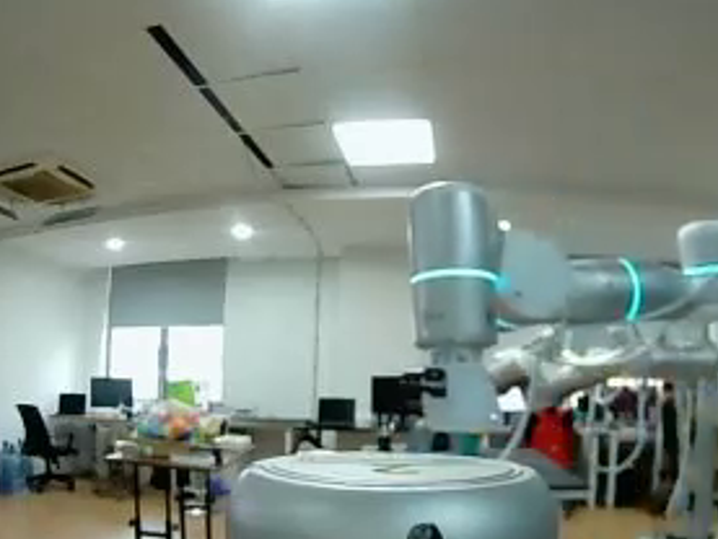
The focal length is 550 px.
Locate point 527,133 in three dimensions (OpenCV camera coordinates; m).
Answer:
(1.038, -0.898, 3.312)

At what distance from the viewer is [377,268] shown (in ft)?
16.734

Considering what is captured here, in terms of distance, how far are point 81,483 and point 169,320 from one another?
6.149ft

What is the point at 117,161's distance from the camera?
364.9 cm

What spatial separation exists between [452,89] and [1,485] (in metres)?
4.904

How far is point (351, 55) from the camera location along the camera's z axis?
260.7 cm

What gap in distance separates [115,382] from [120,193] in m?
2.029

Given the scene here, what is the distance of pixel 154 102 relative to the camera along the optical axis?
2.915 meters

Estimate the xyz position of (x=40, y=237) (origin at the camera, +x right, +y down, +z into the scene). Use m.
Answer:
(-3.072, -0.458, 4.697)

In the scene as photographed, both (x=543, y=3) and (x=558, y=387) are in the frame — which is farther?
(x=543, y=3)

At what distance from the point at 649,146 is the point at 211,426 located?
3.107 metres

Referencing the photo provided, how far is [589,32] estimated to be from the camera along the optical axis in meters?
2.239

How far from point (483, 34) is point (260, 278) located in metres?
3.429

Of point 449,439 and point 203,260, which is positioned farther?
point 203,260

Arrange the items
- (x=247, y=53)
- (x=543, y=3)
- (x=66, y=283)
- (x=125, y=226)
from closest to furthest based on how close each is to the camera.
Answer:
1. (x=543, y=3)
2. (x=247, y=53)
3. (x=125, y=226)
4. (x=66, y=283)

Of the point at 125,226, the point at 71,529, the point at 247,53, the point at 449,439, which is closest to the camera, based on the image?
the point at 449,439

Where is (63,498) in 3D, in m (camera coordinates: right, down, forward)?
(-2.699, 1.892, 4.084)

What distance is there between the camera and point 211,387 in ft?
16.484

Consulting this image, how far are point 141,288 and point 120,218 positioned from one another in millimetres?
1106

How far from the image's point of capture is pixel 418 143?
11.525ft

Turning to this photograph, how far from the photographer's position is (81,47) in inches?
90.07

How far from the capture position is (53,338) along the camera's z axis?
199.52 inches

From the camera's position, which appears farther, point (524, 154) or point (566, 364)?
point (524, 154)
